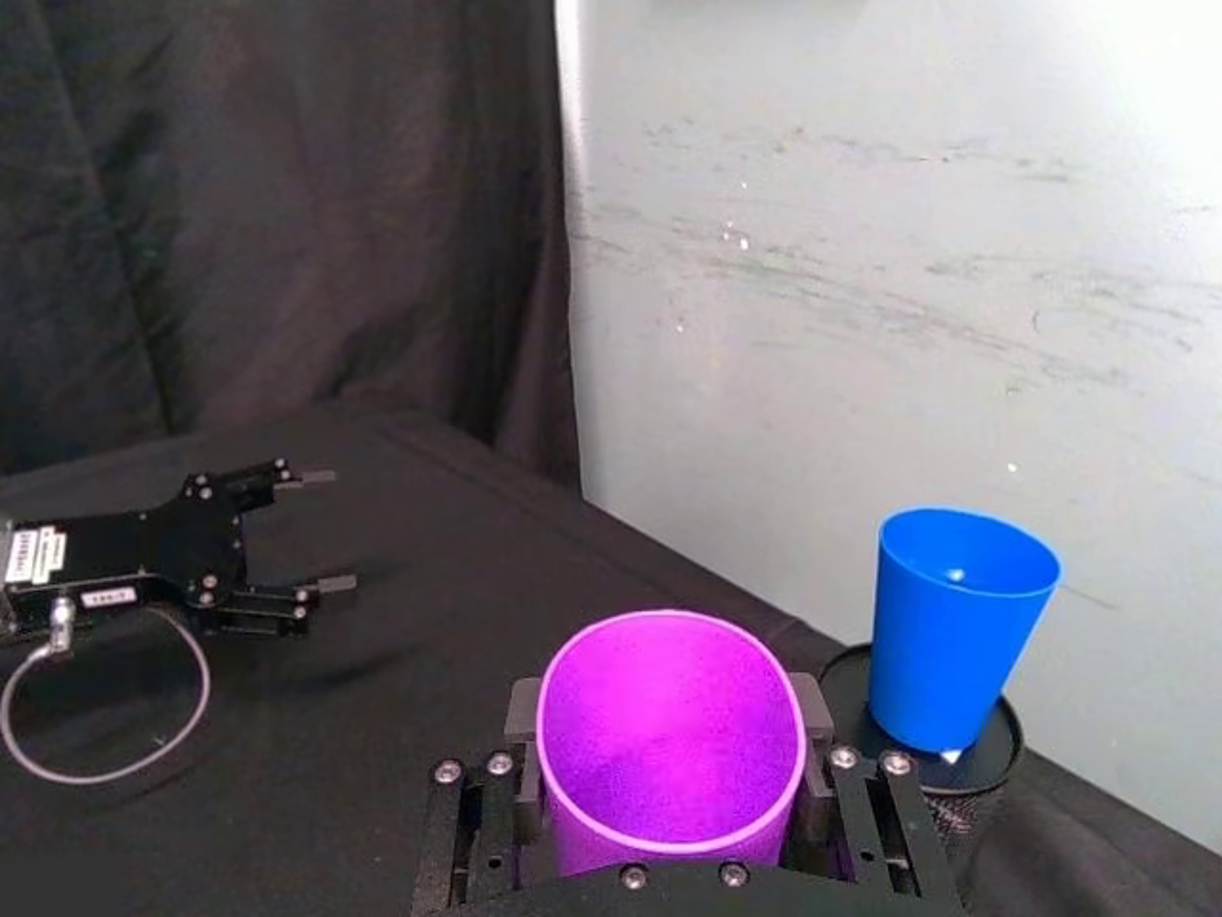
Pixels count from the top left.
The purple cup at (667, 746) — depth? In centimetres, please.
It's roughly 17.0 cm from the lens.
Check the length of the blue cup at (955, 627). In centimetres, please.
9.7 cm end to end.
